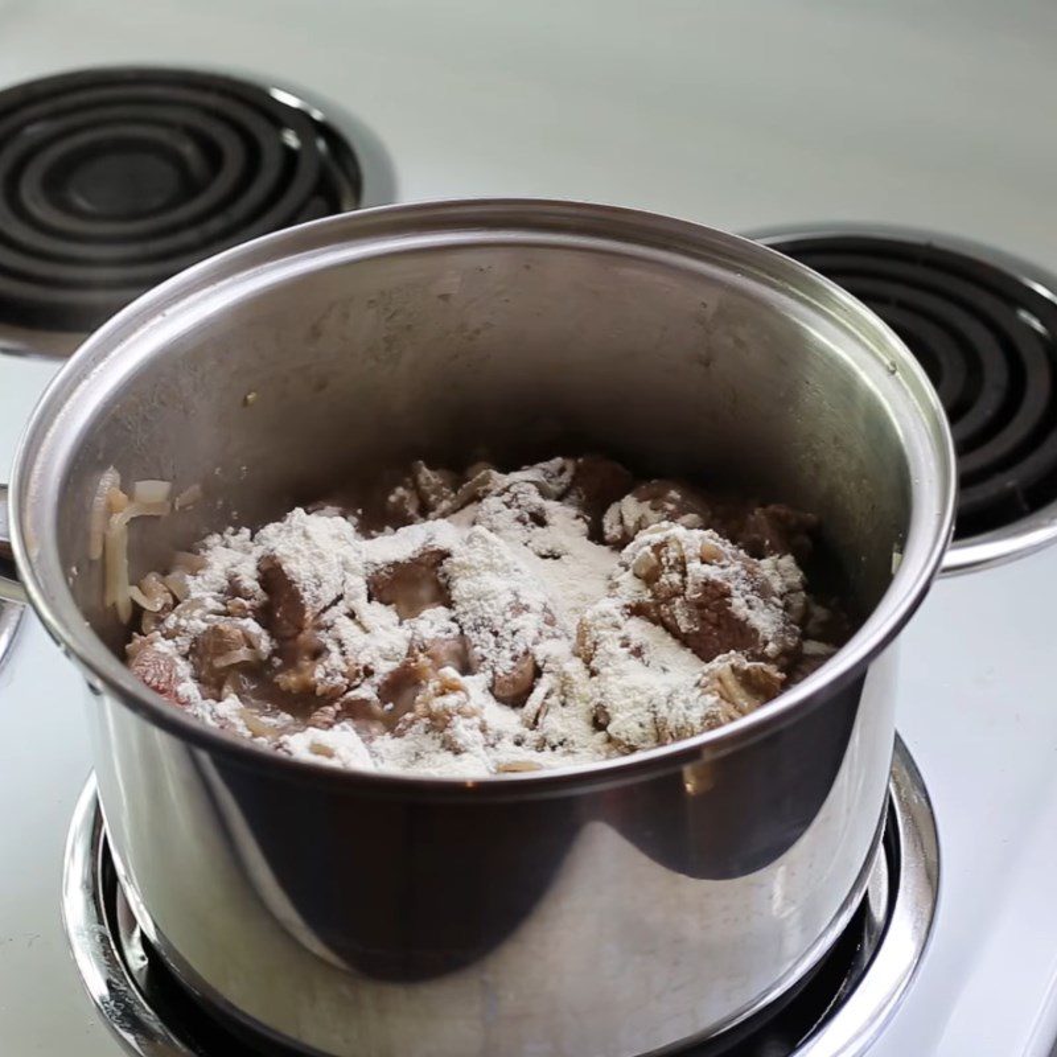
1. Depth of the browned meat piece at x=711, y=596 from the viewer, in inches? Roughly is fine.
24 in
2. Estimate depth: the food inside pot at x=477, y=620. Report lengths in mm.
619 mm
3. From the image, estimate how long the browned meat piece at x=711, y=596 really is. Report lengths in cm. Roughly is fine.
5 cm
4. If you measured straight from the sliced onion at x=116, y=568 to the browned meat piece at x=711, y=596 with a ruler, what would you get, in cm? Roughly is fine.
16 cm
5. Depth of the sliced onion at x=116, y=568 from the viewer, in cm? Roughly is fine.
62 cm
